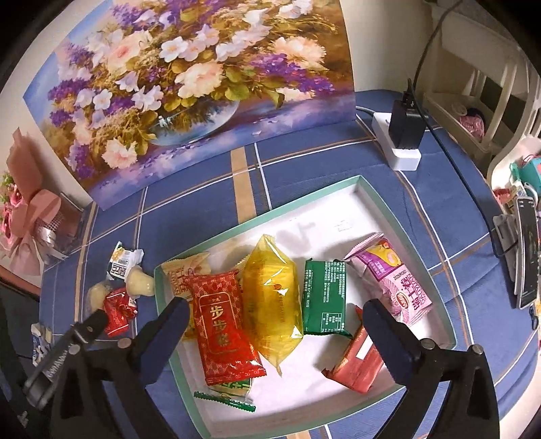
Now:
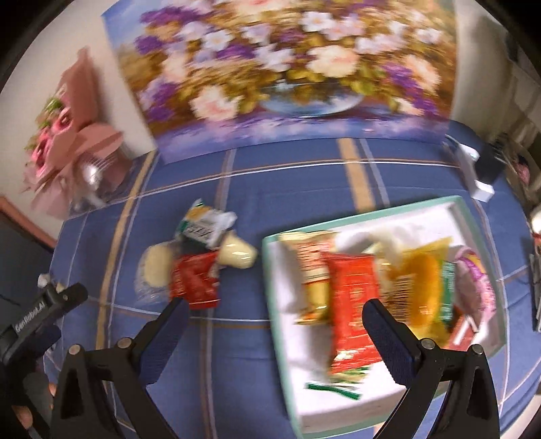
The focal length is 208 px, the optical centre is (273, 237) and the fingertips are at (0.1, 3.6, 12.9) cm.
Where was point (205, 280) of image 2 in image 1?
[125, 310]
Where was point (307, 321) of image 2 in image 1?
[186, 338]
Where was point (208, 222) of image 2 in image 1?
[123, 261]
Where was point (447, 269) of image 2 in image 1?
[337, 270]
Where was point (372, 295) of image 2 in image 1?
[231, 312]
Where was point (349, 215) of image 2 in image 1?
[223, 231]
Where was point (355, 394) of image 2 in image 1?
[249, 406]
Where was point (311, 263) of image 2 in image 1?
[179, 288]
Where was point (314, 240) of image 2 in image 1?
[182, 266]
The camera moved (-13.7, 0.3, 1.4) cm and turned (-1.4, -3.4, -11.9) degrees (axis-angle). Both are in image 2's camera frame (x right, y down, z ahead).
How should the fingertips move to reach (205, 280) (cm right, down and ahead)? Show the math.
Match in image 1: (125, 310)
Lens distortion: too large to triangulate
Depth by eye ~ 21.8 cm
Right of the camera ~ -7.5 cm
Down from the camera ~ 4.8 cm
From the fingertips = (right, down, depth) - fingertips = (-7.5, 4.8, 21.8) - (0.1, 3.6, 12.9) = (-7.6, 1.2, 8.9) cm
Is that point where the fingertips would close? no
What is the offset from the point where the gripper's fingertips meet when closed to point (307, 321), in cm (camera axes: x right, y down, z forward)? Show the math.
Match in image 1: (186, 338)
Lens distortion: too large to triangulate
Depth by eye ~ 19.3 cm
Right of the camera ~ 3.4 cm
Down from the camera ~ 8.3 cm
From the fingertips = (right, down, depth) - fingertips = (3.4, 8.3, 19.3) - (0.1, 3.6, 12.9) = (3.3, 4.7, 6.4) cm
Is that point where the fingertips would close? no
